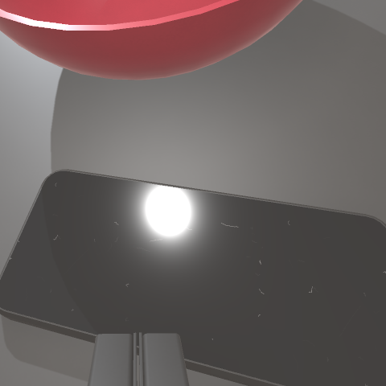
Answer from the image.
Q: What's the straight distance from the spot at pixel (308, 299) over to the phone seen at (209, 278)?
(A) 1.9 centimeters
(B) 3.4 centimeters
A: (B) 3.4 centimeters
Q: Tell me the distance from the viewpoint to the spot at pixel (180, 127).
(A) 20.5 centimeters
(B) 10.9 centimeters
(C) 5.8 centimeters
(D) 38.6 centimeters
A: (A) 20.5 centimeters
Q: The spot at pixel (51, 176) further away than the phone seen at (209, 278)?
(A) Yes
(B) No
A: (A) Yes
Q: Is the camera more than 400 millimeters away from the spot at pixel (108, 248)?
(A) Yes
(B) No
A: (B) No
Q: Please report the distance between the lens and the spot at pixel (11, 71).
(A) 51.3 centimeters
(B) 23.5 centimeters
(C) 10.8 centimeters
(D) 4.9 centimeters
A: (B) 23.5 centimeters
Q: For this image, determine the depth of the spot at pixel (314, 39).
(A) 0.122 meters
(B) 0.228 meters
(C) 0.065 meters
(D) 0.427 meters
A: (B) 0.228 meters
